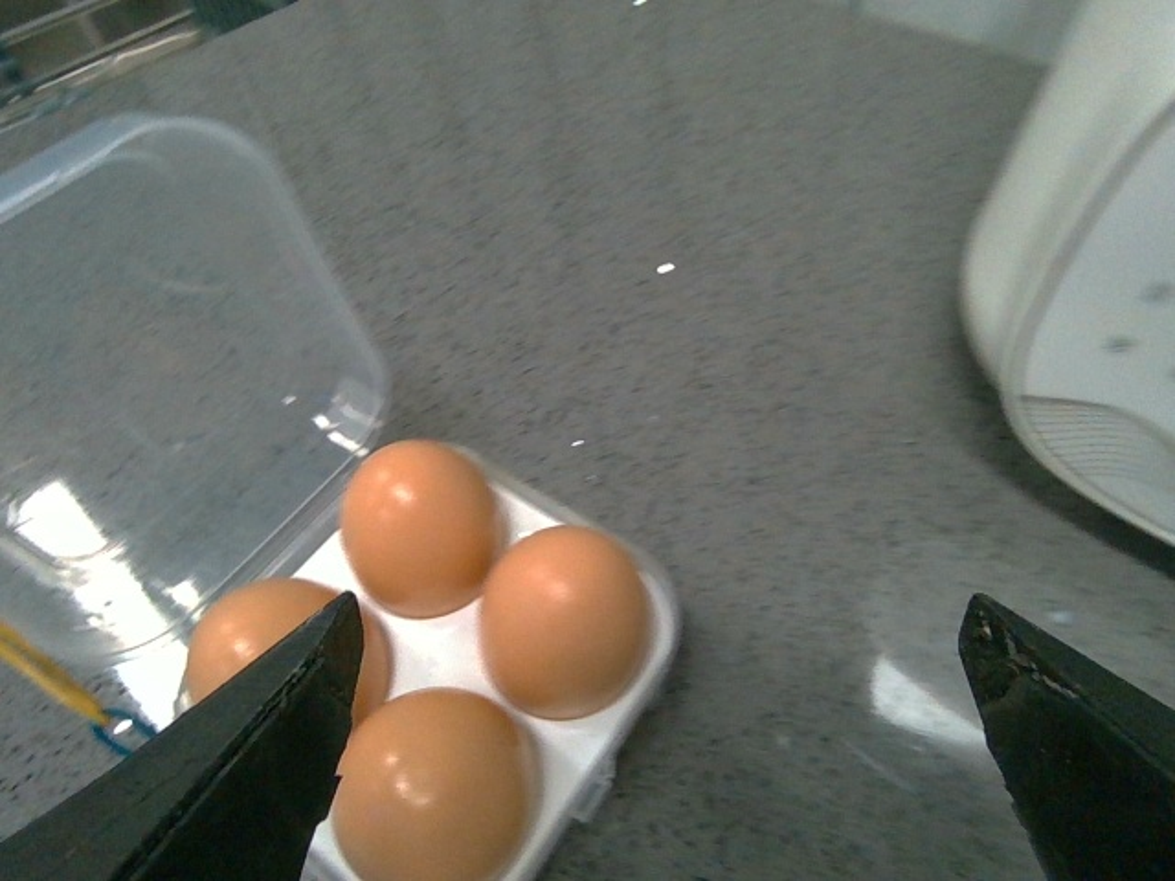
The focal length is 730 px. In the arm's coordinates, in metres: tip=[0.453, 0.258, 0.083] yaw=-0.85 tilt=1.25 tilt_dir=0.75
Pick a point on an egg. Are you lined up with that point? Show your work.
Egg: pixel (417, 524)
Spot straight below the gripper: (651, 825)
Gap right in the image ~ -0.052 m
Gap up in the image ~ 0.053 m
Image right, in the arm's axes = (cos(yaw), sin(yaw)) = (cos(-0.85), sin(-0.85)) = (0.660, -0.751)
Image up, in the arm's axes = (-sin(yaw), cos(yaw)) = (0.751, 0.660)
Move = gap right * image right + gap up * image up = -0.052 * (0.660, -0.751) + 0.053 * (0.751, 0.660) = (0.005, 0.074) m
New position = tip + move = (0.453, 0.258) + (0.005, 0.074) = (0.458, 0.332) m
Length of the move = sqrt(0.005**2 + 0.074**2) = 0.074 m
Lined up (within 0.02 m)? 0.074 >= 0.02, so no
